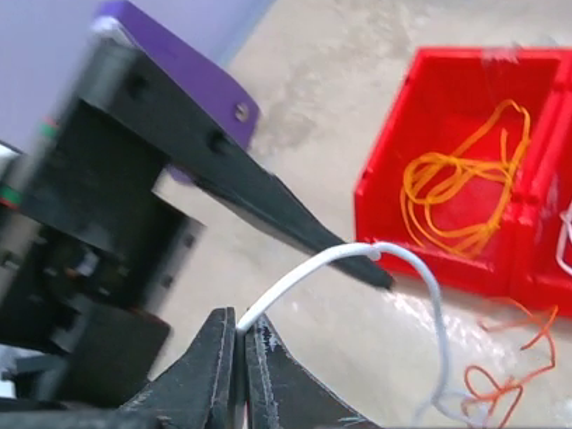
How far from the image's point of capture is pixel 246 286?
537 mm

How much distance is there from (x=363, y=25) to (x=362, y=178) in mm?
266

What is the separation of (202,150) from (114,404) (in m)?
0.11

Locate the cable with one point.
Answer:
[433,283]

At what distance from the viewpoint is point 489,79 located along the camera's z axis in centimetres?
45.4

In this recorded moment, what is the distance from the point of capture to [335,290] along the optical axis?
491mm

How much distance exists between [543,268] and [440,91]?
177mm

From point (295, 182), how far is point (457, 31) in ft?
0.71

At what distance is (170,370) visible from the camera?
0.315 ft

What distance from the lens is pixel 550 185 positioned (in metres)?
0.37

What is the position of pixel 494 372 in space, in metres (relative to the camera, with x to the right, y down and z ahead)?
(0.150, 0.115, 0.402)

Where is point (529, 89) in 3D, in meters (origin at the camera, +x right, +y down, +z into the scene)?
(0.186, -0.096, 0.445)

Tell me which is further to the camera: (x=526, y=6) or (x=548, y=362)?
(x=526, y=6)

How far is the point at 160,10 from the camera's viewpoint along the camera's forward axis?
69.1cm

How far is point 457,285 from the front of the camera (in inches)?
16.31

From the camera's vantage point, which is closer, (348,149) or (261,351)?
(261,351)

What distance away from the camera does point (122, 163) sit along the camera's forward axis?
185mm

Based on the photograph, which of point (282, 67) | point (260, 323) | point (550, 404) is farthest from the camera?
point (282, 67)
